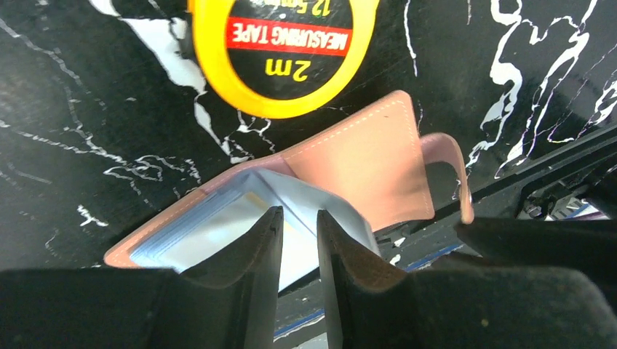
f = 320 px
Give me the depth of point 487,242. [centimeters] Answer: 16.2
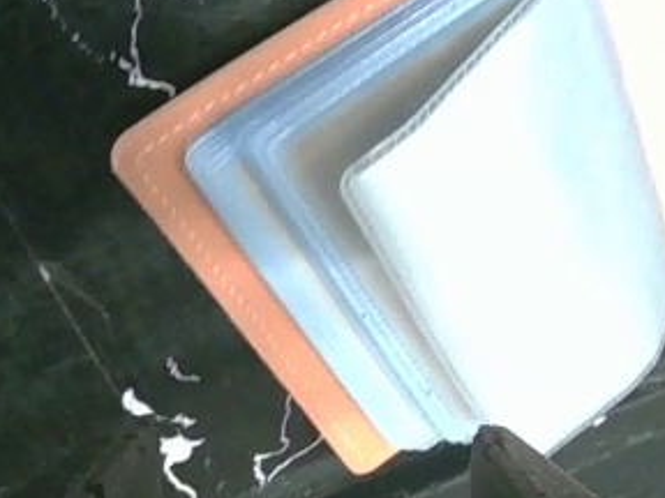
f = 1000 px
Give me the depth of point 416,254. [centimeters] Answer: 17.7
